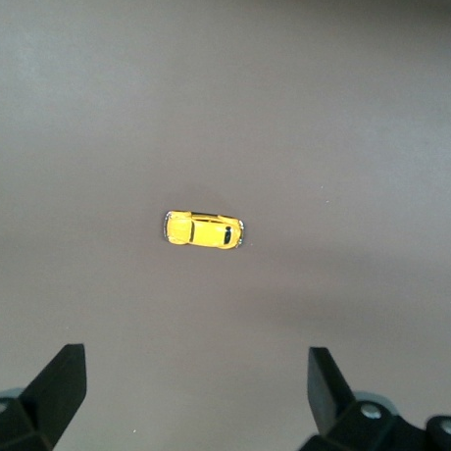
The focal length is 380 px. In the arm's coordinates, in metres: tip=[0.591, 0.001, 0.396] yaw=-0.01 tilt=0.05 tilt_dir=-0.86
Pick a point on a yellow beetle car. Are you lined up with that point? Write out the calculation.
Yellow beetle car: pixel (201, 229)
Going straight down, the gripper lands at: (205, 219)
Gap right in the image ≈ -0.006 m
Gap up in the image ≈ -0.013 m
Image right, in the arm's axes = (cos(yaw), sin(yaw)) = (cos(-0.01), sin(-0.01)) = (1.000, -0.010)
Image up, in the arm's axes = (-sin(yaw), cos(yaw)) = (0.010, 1.000)
Move = gap right × image right + gap up × image up = -0.006 × (1.000, -0.010) + (-0.013) × (0.010, 1.000) = (-0.006, -0.013) m
Goal = tip + move = (0.591, 0.001) + (-0.006, -0.013) = (0.585, -0.012) m
Length of the move = √((-0.006)² + (-0.013)²) = 0.014 m
Lined up (within 0.02 m)? 0.014 < 0.02, so yes
